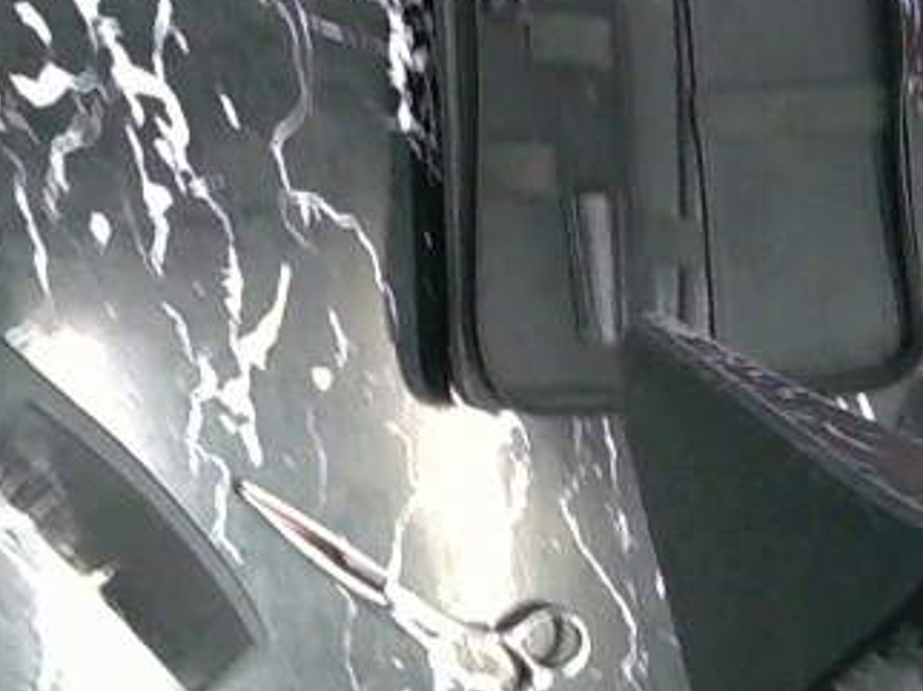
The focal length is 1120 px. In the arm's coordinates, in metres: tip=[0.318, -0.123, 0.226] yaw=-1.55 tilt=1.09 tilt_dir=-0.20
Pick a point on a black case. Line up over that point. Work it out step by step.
Black case: at (669, 44)
Spot straight below the gripper: (22, 367)
Offset right in the picture ≈ 0.242 m
Offset up in the picture ≈ 0.132 m
Picture right, in the arm's axes = (cos(yaw), sin(yaw)) = (cos(-1.55), sin(-1.55)) = (0.021, -1.000)
Picture up, in the arm's axes = (-sin(yaw), cos(yaw)) = (1.000, 0.021)
Move = offset right × picture right + offset up × picture up = 0.242 × (0.021, -1.000) + 0.132 × (1.000, 0.021) = (0.137, -0.239) m
Target = tip + move = (0.318, -0.123) + (0.137, -0.239) = (0.455, -0.362) m
Length of the move = √(0.137² + (-0.239)²) = 0.275 m
Lined up to begin with (within 0.02 m)? 0.275 ≥ 0.02, so no
